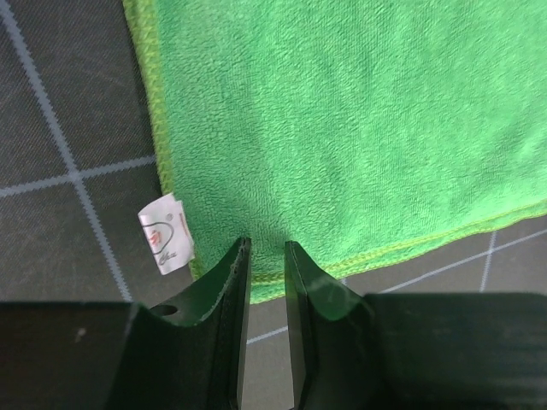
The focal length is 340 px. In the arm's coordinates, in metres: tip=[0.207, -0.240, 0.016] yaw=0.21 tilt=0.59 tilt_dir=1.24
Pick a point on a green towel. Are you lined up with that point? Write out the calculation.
Green towel: pixel (367, 131)
Going straight down, the gripper lands at: (265, 245)
Error right in the picture ≈ 0.047 m
Error up in the picture ≈ 0.049 m
Picture right, in the arm's axes = (cos(yaw), sin(yaw)) = (cos(0.21), sin(0.21)) = (0.978, 0.208)
Picture up, in the arm's axes = (-sin(yaw), cos(yaw)) = (-0.208, 0.978)
Move = error right * picture right + error up * picture up = 0.047 * (0.978, 0.208) + 0.049 * (-0.208, 0.978) = (0.036, 0.058) m
Goal = tip + move = (0.207, -0.240) + (0.036, 0.058) = (0.243, -0.182) m
Length of the move = sqrt(0.036^2 + 0.058^2) = 0.068 m
Lined up (within 0.02 m)? 0.068 >= 0.02, so no
